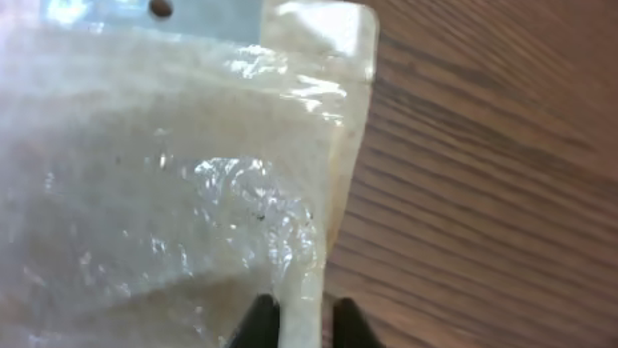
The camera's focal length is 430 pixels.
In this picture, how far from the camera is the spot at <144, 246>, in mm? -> Estimated at 148 millimeters.
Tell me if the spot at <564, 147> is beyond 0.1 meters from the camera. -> yes
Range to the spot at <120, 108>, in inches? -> That's 5.7 inches.
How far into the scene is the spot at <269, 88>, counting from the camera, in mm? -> 164 millimeters from the camera.
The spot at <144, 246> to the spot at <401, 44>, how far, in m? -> My estimate is 0.138 meters.
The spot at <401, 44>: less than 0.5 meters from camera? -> yes
